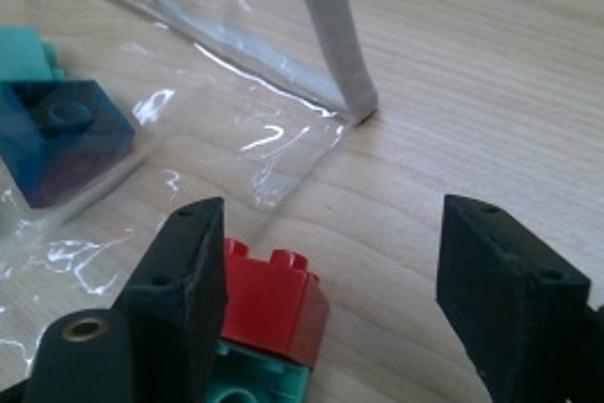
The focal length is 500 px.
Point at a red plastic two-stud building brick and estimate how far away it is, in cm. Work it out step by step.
Location: (277, 310)
Edges: (263, 351), (283, 250)
Span in pixels = √((283 − 263)² + (351 − 250)²) = 103 px
Physical span ≈ 2.4 cm
Depth = focal length × physical span ÷ span in pixels = 500 × 2.4 ÷ 103 = 11.7 cm
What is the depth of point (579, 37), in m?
0.156
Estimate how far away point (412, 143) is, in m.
0.154
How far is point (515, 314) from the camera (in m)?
0.072
